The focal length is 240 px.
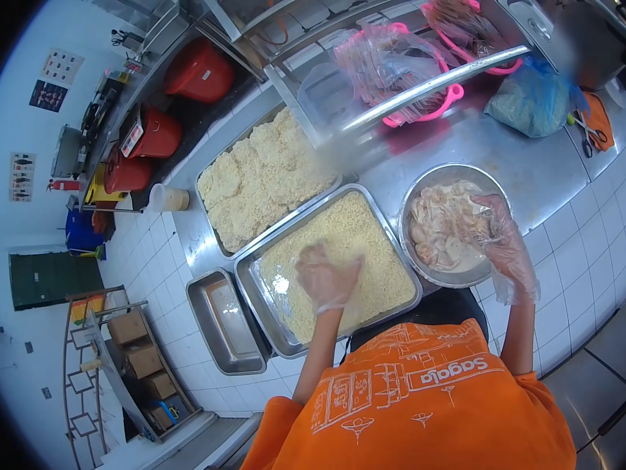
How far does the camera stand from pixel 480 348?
0.687 feet

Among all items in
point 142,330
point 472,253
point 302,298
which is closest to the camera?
point 472,253

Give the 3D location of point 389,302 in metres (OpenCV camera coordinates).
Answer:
(0.160, 0.143, 0.477)

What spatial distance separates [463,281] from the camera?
1.258 feet

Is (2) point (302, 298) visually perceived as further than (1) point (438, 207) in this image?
Yes

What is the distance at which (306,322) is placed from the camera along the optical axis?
566 mm

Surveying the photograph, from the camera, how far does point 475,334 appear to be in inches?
9.65

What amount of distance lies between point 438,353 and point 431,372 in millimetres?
34

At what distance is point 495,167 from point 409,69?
0.282 m

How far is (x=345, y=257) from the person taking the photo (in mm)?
498

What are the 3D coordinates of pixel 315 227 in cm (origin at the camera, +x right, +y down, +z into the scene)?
(0.5, -1.6, 54.3)

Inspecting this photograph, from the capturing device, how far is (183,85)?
1.236 m

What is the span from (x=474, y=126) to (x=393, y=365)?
0.548 meters

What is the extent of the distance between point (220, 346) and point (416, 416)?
0.645m

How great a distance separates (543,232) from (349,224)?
4.178 feet

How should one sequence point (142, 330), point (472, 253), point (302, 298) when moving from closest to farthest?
1. point (472, 253)
2. point (302, 298)
3. point (142, 330)

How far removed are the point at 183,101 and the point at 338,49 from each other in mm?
1845

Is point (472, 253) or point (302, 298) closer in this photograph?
point (472, 253)

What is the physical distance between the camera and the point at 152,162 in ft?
5.676

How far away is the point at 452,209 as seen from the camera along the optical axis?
1.349ft

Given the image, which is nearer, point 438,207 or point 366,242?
point 438,207

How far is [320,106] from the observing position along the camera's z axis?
1.650ft

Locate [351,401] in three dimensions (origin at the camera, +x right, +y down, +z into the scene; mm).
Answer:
(36, 171, 200)
